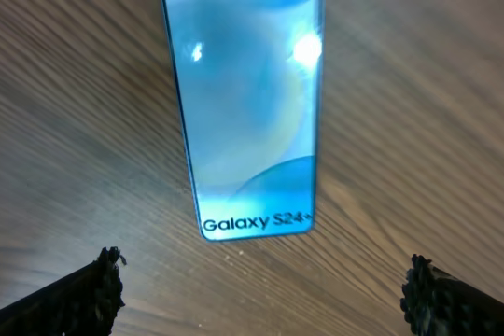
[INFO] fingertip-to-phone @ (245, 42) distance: 11.1 centimeters.
